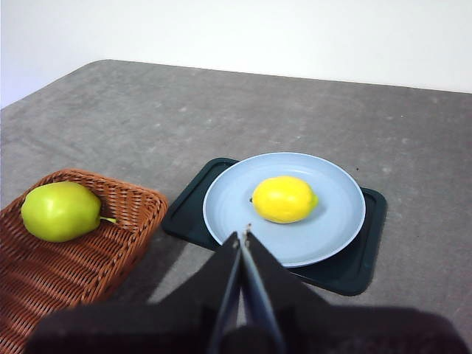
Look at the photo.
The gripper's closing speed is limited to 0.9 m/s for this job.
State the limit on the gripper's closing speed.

The gripper's closing speed is limited to 0.9 m/s.

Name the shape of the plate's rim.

Round

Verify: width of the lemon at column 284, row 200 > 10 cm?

no

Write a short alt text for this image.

A robot gripper above a gray table with a plate, a tray and a basket holding fruit-like items.

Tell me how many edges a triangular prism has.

Nine edges

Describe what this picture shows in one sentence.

A dark gripper reaches over a gray table holding a brown woven basket with a green fruit-like item in it and a black tray with a light blue plate and a yellow fruit on it.

